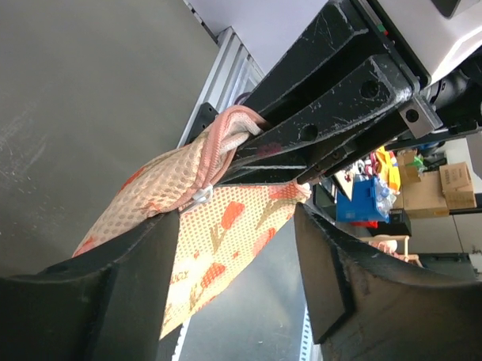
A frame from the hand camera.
Prompt: Depth reading at the fabric seen at (x=224, y=230)? I need it in millimeters.
Response: 215 mm

Prompt: How far is the fabric seen at (x=224, y=230) laterally from where the fingertips are? I need it in millimeters.
Response: Left: 7 mm

